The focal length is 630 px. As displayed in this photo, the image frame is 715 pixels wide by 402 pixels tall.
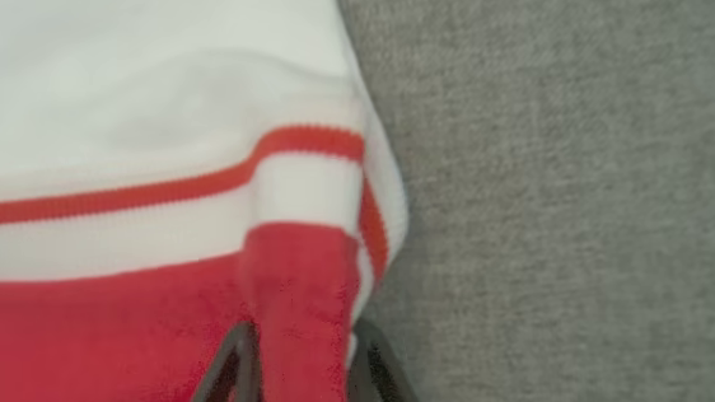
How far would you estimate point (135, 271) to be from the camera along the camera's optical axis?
4.10 inches

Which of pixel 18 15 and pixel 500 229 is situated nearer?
pixel 500 229

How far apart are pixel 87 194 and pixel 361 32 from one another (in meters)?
0.056

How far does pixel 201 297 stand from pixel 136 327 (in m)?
0.014

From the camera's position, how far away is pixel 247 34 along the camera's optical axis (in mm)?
112

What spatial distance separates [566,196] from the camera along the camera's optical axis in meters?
0.100

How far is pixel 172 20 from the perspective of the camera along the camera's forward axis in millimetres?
115

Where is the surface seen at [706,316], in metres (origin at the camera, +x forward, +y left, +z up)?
(0.093, -0.049, -0.016)

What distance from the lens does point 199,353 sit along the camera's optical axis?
0.100 metres

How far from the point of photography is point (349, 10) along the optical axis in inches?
4.55

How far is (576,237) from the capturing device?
0.098m

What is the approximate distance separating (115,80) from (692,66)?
0.308ft

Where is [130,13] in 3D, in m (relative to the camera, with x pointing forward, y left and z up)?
(0.117, 0.042, 0.035)

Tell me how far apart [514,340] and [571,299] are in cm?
1.0

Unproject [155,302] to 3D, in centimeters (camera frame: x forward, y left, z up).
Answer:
(10.4, 3.4, -1.7)

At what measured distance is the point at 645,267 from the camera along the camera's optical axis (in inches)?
3.77

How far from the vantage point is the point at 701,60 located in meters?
0.103

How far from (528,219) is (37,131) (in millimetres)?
88

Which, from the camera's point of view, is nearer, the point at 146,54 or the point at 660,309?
the point at 660,309

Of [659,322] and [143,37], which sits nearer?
[659,322]
